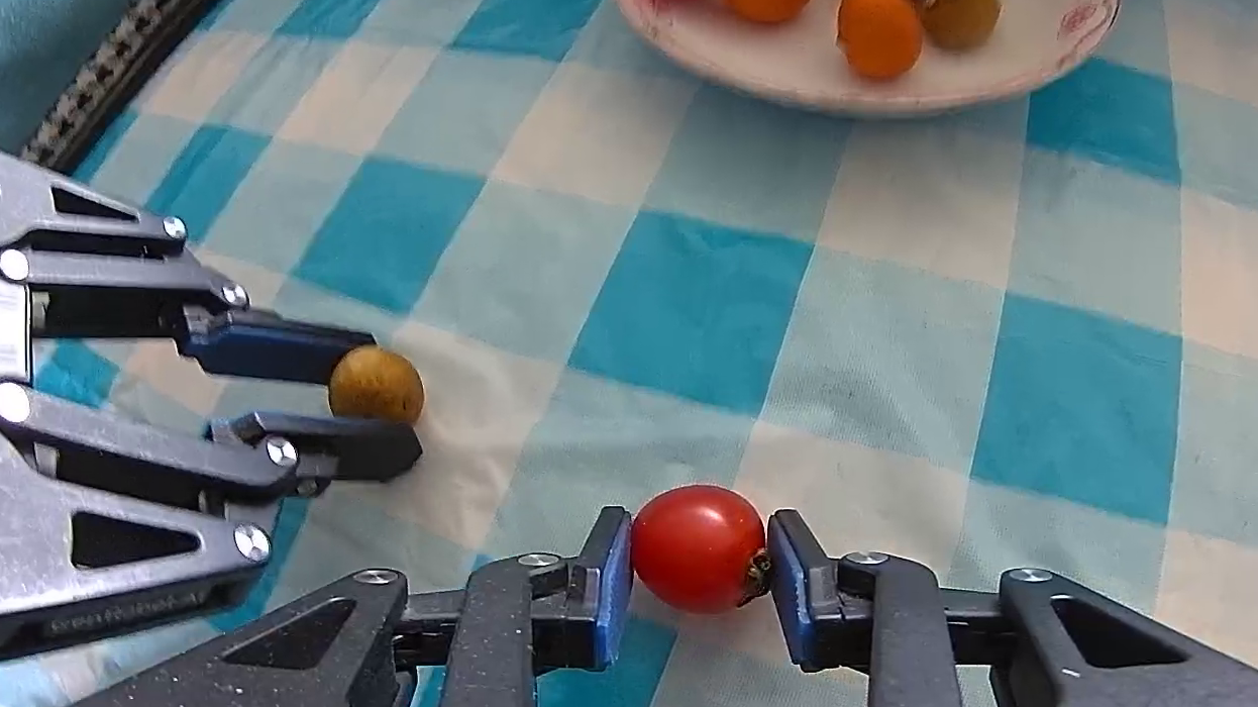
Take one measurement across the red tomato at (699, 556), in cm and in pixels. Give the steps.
Physical span ≈ 2.4 cm
Opposite edges: (699, 485), (699, 612)
Apparent span = 612 − 485 = 127 px
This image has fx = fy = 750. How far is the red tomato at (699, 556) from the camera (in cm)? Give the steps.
Depth = focal length × physical span / apparent span = 750 × 2.4 / 127 = 14.2 cm
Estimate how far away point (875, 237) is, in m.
0.209
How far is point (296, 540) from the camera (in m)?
0.186
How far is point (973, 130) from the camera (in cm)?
22.3
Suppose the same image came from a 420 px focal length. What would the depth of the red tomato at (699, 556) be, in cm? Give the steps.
Depth = focal length × physical span / apparent span = 420 × 2.4 / 127 = 7.9 cm
